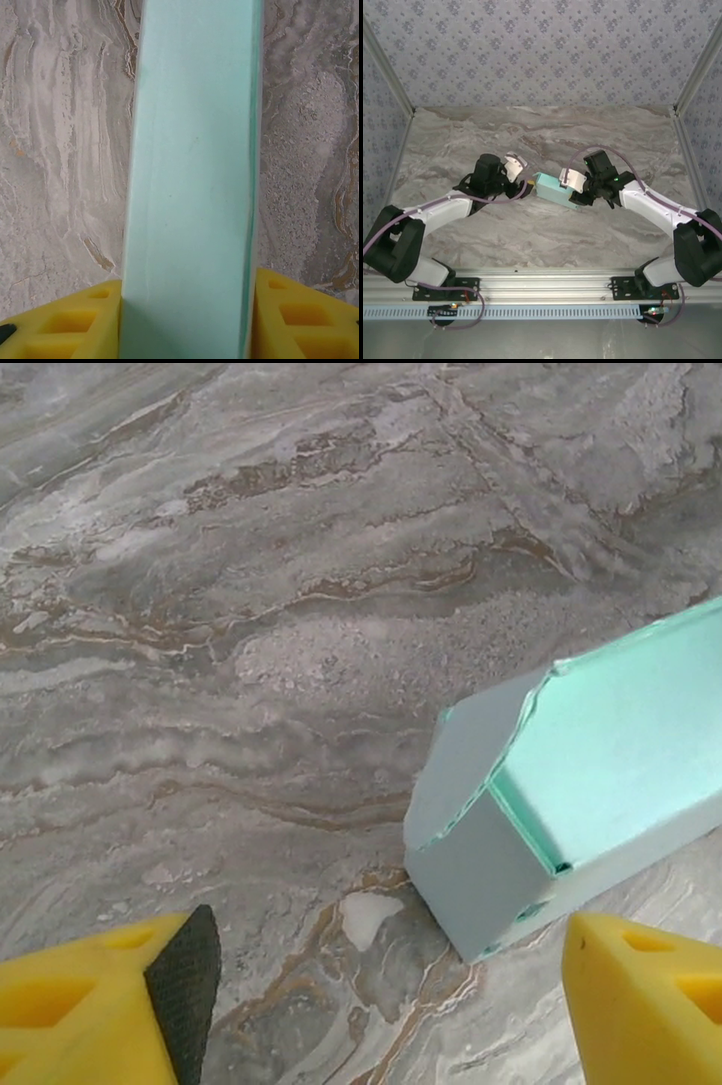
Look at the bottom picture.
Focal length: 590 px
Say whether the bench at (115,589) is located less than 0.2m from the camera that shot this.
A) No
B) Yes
A

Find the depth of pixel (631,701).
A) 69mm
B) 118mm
B

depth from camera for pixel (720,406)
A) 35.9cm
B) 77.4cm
A

